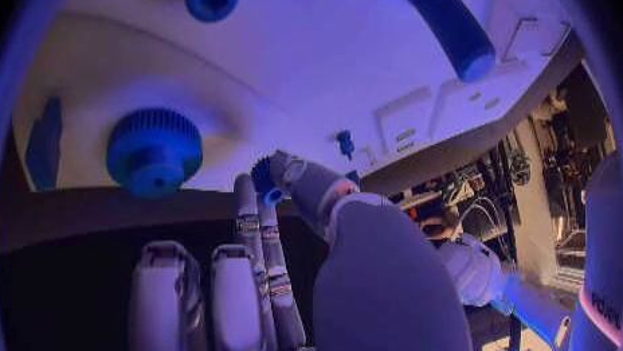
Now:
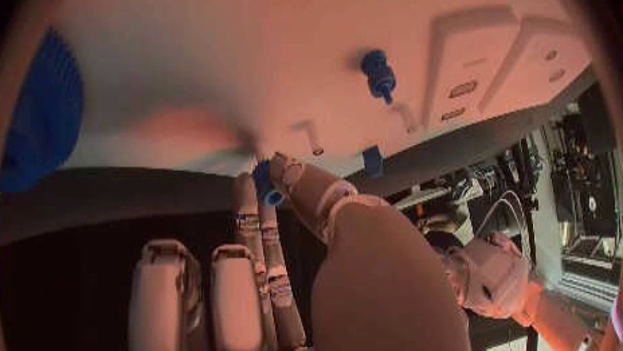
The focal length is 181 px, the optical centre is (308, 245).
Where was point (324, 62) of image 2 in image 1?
[315, 140]
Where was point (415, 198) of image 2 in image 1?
[408, 202]
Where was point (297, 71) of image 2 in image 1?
[301, 146]
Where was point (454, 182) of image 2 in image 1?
[444, 185]
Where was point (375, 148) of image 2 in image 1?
[354, 172]
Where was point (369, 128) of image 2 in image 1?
[347, 162]
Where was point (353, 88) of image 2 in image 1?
[333, 147]
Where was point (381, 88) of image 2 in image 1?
[346, 152]
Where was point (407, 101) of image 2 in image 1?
[370, 145]
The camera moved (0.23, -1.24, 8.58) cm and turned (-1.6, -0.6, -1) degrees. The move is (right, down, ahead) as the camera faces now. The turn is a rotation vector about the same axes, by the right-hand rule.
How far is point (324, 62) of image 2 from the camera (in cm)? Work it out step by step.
In image 1: (315, 140)
Lens distortion: too large to triangulate
Depth by eye ≈ 7.0 cm
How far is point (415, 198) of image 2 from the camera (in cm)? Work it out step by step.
In image 1: (408, 202)
Lens distortion: too large to triangulate
Depth by eye ≈ 134.6 cm
